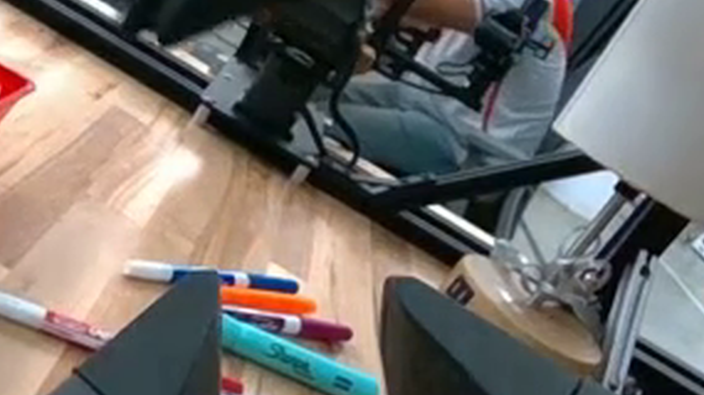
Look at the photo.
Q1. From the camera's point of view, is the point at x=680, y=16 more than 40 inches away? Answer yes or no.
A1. no

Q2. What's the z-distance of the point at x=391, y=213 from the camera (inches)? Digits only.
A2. 31

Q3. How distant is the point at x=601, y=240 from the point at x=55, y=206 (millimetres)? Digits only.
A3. 476

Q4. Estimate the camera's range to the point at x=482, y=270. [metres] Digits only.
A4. 0.74

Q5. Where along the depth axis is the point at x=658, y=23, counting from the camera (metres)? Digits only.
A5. 0.63

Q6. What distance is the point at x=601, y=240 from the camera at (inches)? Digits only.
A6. 29

